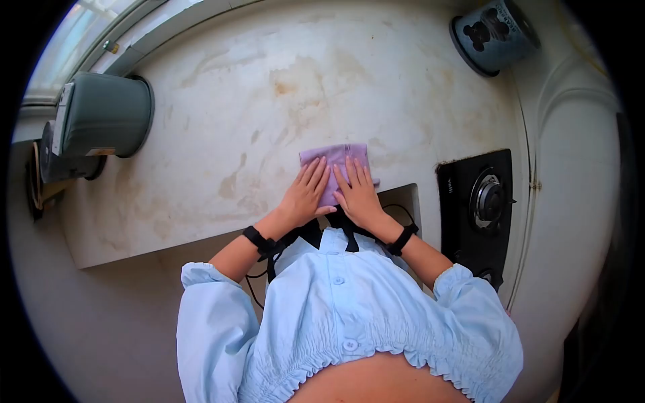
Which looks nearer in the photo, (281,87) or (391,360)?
(391,360)

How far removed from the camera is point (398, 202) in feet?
2.21

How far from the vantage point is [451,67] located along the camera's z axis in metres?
0.44

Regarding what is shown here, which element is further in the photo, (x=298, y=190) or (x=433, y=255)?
(x=298, y=190)

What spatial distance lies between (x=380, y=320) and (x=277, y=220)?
254mm

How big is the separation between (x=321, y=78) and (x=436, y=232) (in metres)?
0.53

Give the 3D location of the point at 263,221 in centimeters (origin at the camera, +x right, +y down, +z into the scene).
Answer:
(-10.8, 3.7, 37.4)

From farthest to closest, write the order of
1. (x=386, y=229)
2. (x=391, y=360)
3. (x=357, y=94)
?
1. (x=357, y=94)
2. (x=386, y=229)
3. (x=391, y=360)

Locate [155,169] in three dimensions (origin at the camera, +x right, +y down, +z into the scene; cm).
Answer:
(-45.0, -8.9, 42.0)

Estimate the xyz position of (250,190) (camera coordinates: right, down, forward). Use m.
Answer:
(-0.169, -0.026, 0.468)

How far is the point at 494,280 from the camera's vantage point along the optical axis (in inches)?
24.97

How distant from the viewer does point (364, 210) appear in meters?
0.43

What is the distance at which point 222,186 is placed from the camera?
0.46 m

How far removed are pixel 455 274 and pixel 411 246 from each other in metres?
0.11

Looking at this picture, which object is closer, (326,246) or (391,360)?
(391,360)

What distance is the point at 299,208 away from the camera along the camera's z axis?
410 mm

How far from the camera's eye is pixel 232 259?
12.67 inches

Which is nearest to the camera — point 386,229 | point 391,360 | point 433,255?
point 391,360

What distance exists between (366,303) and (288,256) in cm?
28.6

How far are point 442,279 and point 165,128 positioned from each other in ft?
2.38

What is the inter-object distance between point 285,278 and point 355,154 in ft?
1.01

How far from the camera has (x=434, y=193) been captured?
20.34 inches

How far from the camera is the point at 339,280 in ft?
0.90
